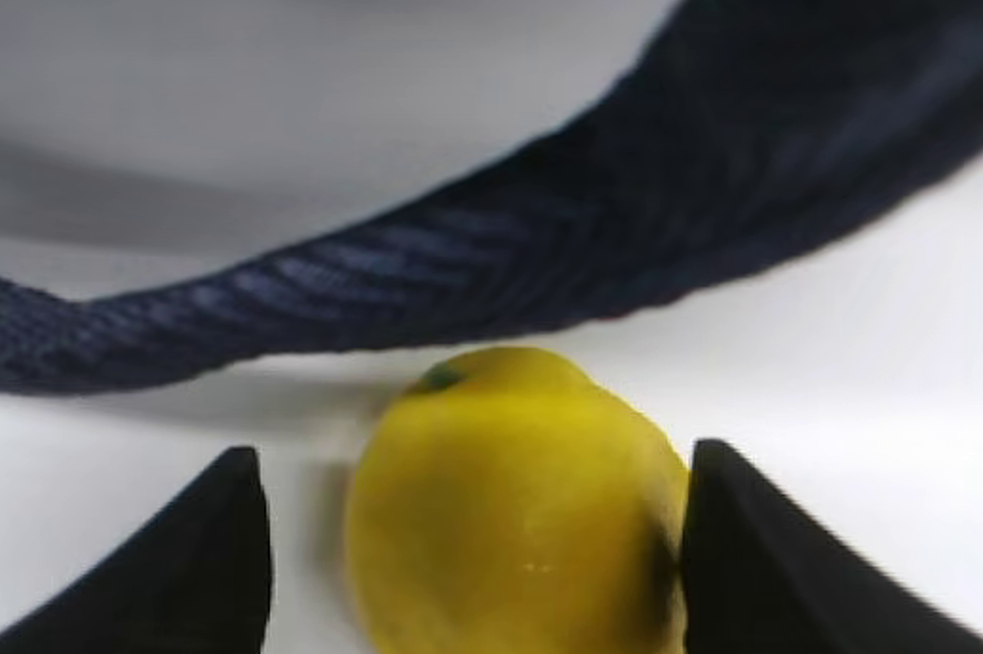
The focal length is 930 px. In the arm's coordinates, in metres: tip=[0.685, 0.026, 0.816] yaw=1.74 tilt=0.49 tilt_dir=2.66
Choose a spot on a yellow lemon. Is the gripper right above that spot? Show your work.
Yellow lemon: pixel (516, 559)
Where the gripper would land: (473, 509)
Offset right in the image ~ 0.002 m
Offset up in the image ~ -0.004 m
Image right, in the arm's axes = (cos(yaw), sin(yaw)) = (cos(1.74), sin(1.74)) = (-0.168, 0.986)
Image up, in the arm's axes = (-sin(yaw), cos(yaw)) = (-0.986, -0.168)
Move = offset right * image right + offset up * image up = 0.002 * (-0.168, 0.986) + (-0.004) * (-0.986, -0.168) = (0.004, 0.003) m
Target = tip + move = (0.685, 0.026) + (0.004, 0.003) = (0.689, 0.029) m
Distance to move = sqrt(0.004**2 + 0.003**2) = 0.005 m
Lined up (within 0.02 m)? 0.005 < 0.02, so yes
